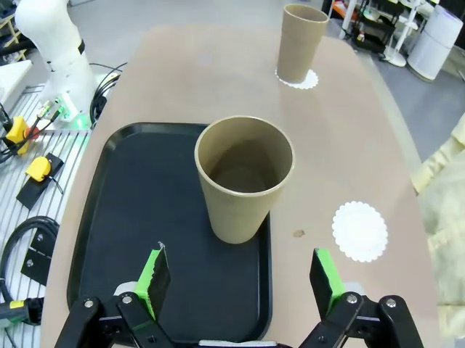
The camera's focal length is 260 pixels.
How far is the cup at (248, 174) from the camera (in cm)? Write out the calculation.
Actual size ≈ 11.3 cm
Opposite edges: (234, 116), (261, 223)
Size in pixels = √((261 - 234)² + (223 - 116)²) = 110 px
Distance from the camera = focal length × actual size / size in pixels = 260 × 11.3 / 110 = 26.7 cm
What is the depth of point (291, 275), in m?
0.326
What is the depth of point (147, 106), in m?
0.464
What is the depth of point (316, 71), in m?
0.556
